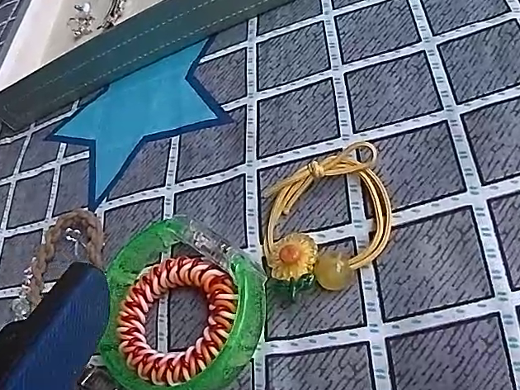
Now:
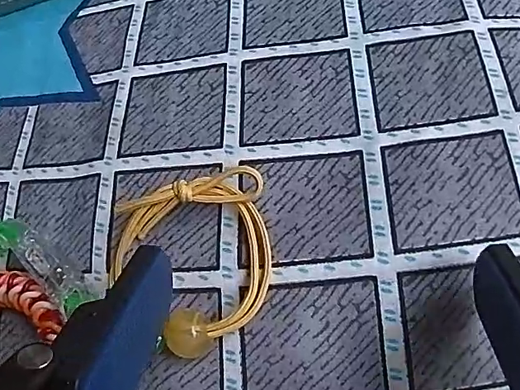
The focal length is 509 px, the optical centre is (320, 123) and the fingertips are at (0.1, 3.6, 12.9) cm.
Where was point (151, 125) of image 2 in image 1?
[280, 131]
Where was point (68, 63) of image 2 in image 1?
[199, 99]
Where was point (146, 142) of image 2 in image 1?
[279, 144]
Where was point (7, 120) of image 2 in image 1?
[153, 151]
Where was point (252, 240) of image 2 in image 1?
[374, 197]
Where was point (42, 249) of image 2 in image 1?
[207, 232]
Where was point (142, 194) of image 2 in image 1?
[282, 180]
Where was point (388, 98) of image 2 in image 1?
[460, 80]
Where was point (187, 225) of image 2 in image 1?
[322, 196]
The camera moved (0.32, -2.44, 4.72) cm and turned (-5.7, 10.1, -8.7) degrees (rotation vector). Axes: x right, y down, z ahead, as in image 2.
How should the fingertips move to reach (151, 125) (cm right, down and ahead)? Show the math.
Same point in image 1: (280, 131)
Lens distortion: small
With the camera's turn undone = (280, 131) rotated by (5.7, -10.1, 8.7) degrees = (191, 66)
Parallax in y = 66 − 125 = -59 px
Pixels from centre = 66 − 123 = -57 px
Depth = (focal length × move down − pixels from centre × move ahead) / parallax = (509 × (-2.44) − (-57) × 4.72) / (-59) = (-1241.96 − (-269.04)) / (-59) = -972.92 / (-59) = 16.5 cm
Right of the camera ≈ -5.7 cm
Down from the camera ≈ 0.1 cm
From the fingertips = (right, down, depth) − fingertips = (-5.7, 0.1, 16.5) − (0.1, 3.6, 12.9) = (-5.8, -3.5, 3.6) cm
Between the fingers? no
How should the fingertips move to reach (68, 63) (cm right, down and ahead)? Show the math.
Same point in image 1: (199, 99)
Lens distortion: too large to triangulate
Depth ≈ 19.0 cm
Right of the camera ≈ -10.3 cm
Down from the camera ≈ -2.5 cm
From the fingertips = (right, down, depth) − fingertips = (-10.3, -2.5, 19.0) − (0.1, 3.6, 12.9) = (-10.4, -6.1, 6.1) cm
Between the fingers? no
